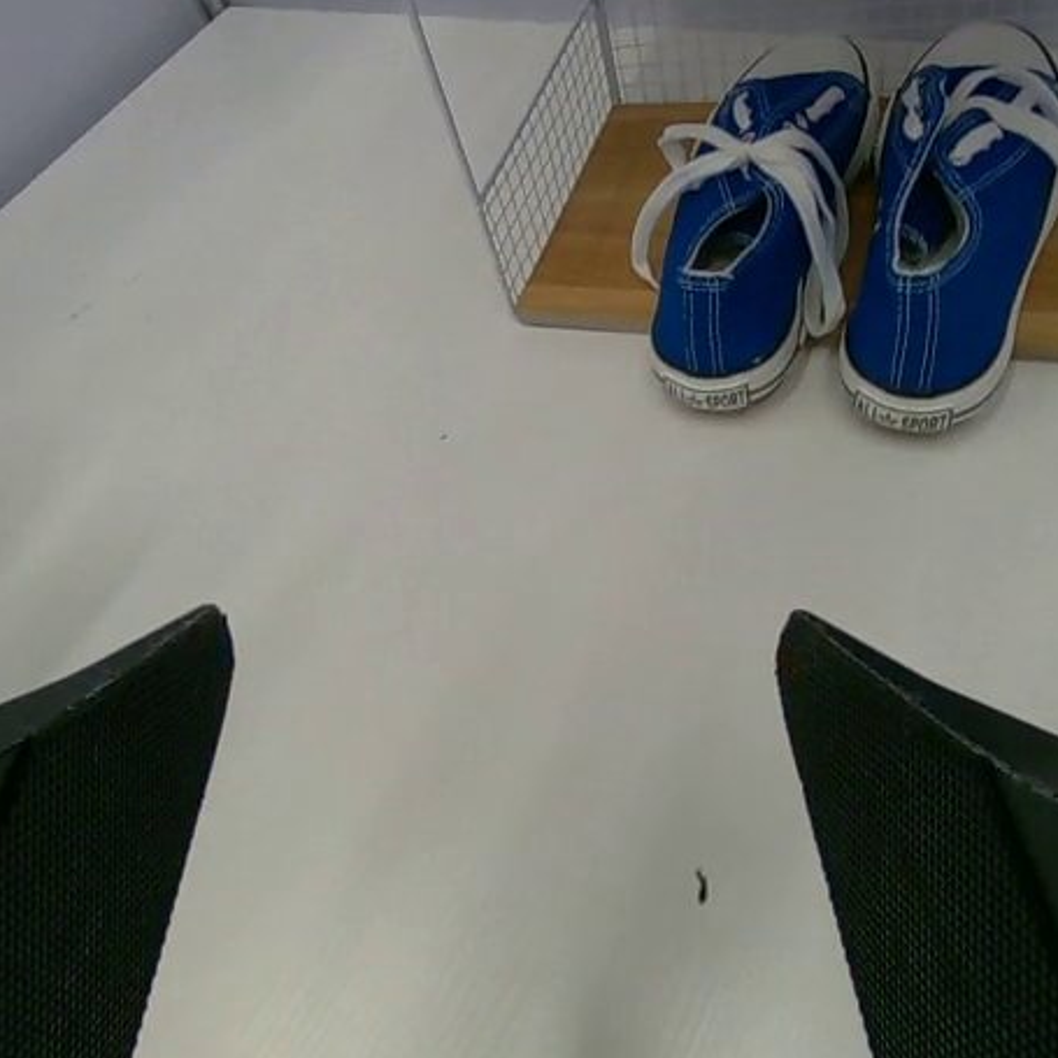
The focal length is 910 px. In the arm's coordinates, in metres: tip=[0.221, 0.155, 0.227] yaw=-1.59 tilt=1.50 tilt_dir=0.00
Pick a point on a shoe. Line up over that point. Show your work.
Shoe: pixel (982, 156)
Where the gripper would land: (678, 919)
Gap right in the picture: about 0.170 m
Gap up in the picture: about 0.280 m
Picture right, in the arm's axes = (cos(yaw), sin(yaw)) = (cos(-1.59), sin(-1.59)) = (-0.019, -1.000)
Picture up, in the arm's axes = (-sin(yaw), cos(yaw)) = (1.000, -0.019)
Move = gap right * picture right + gap up * picture up = 0.170 * (-0.019, -1.000) + 0.280 * (1.000, -0.019) = (0.277, -0.175) m
Target = tip + move = (0.221, 0.155) + (0.277, -0.175) = (0.498, -0.020) m
Length of the move = sqrt(0.277^2 + (-0.175)^2) = 0.328 m
Lined up to begin with (within 0.02 m)? 0.328 >= 0.02, so no
